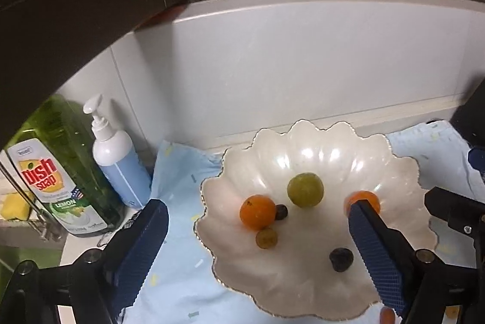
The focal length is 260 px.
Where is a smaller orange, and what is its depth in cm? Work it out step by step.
Position in the image: (257, 210)
Endpoints: (239, 212), (275, 212)
Span in pixels = 275 − 239 = 36 px
True span ≈ 4.5 cm
Distance = focal length × true span / span in pixels = 260 × 4.5 / 36 = 32.5 cm
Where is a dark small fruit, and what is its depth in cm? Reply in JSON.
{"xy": [341, 257], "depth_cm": 26.2}
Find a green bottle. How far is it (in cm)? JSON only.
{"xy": [50, 148], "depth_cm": 23.8}
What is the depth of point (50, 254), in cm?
32.0
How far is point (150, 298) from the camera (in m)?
0.255
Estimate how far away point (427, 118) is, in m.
0.434
